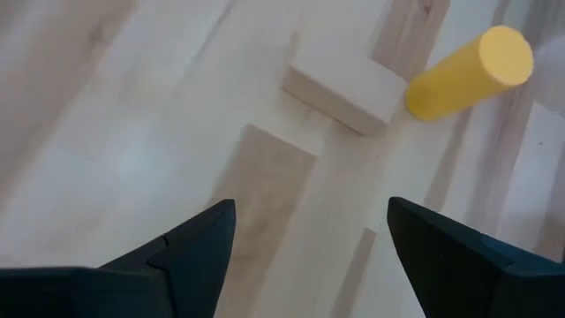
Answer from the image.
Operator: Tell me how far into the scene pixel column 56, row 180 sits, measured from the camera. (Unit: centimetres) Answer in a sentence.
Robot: Measured from the camera, pixel column 56, row 180 is 14.6 centimetres away.
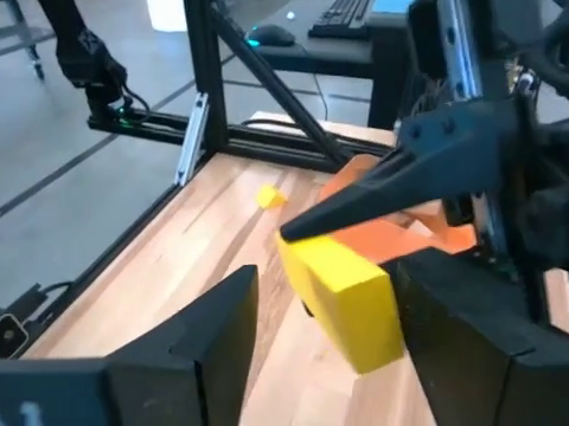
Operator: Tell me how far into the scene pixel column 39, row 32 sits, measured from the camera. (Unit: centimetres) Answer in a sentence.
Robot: Measured from the camera, pixel column 39, row 32 is 321.3 centimetres away.
